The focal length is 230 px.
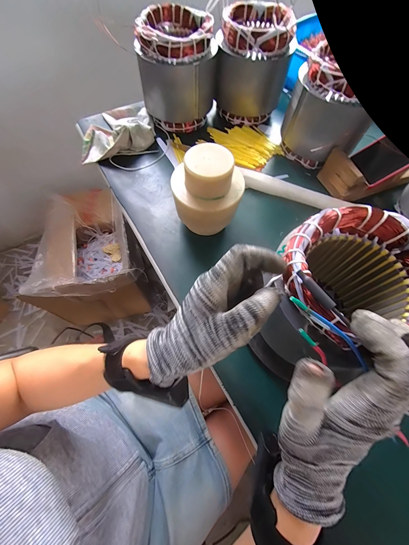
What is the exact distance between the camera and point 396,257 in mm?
243

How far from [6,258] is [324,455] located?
4.705ft

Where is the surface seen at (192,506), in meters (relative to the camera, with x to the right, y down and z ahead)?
(-0.020, 0.387, 0.376)

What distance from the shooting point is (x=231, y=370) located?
0.327 m

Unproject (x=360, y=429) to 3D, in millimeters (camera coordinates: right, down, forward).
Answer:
(100, 101, 150)

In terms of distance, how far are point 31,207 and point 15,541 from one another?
50.04 inches

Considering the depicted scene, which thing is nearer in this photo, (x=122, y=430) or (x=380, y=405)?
(x=380, y=405)

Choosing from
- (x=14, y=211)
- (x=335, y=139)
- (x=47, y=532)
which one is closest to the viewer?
(x=47, y=532)

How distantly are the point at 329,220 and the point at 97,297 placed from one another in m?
0.798

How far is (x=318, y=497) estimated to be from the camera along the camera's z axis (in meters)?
0.170

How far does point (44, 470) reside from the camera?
20.3 centimetres

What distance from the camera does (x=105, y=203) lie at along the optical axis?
0.962m

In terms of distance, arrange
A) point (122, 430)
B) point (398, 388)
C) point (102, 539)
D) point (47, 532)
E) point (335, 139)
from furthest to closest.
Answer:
point (335, 139)
point (122, 430)
point (102, 539)
point (47, 532)
point (398, 388)

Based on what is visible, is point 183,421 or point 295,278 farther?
point 183,421

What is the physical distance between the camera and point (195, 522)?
37.4cm

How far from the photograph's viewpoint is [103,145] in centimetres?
47.9

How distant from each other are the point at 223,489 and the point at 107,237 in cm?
92.7

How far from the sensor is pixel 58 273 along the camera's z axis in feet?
2.570

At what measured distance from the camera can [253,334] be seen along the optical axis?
18.1 centimetres

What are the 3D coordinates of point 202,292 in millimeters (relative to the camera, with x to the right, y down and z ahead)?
(-2, 16, 187)

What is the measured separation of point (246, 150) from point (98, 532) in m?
0.644

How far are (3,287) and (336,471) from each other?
55.89 inches

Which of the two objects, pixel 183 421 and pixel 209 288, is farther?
pixel 183 421
